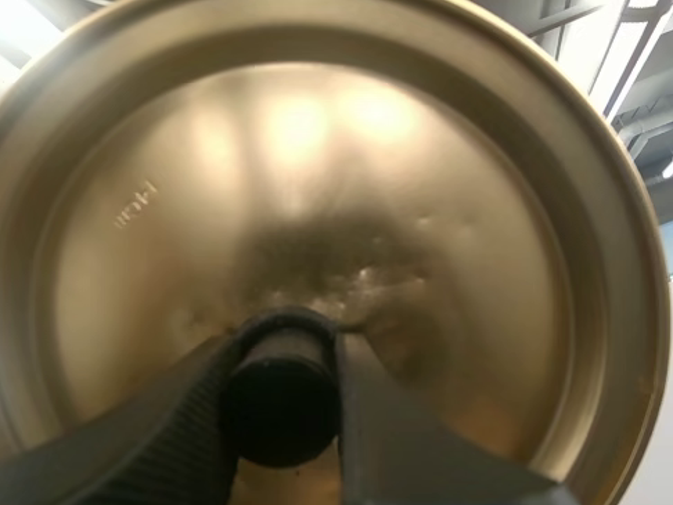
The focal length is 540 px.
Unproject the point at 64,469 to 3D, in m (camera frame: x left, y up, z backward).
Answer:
(0.034, -0.027, -0.068)

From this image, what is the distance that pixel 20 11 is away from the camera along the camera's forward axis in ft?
4.71

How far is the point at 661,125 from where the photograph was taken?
12.789ft

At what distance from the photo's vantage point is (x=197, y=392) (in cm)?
9.7

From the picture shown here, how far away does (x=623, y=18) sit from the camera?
1.96 meters

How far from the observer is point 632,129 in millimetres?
3932

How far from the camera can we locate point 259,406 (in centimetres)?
10.9

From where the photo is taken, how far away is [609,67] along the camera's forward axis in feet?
7.90

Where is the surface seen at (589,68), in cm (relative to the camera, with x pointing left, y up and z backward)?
(-122.5, 89.4, -253.3)

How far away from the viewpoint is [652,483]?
0.44 m
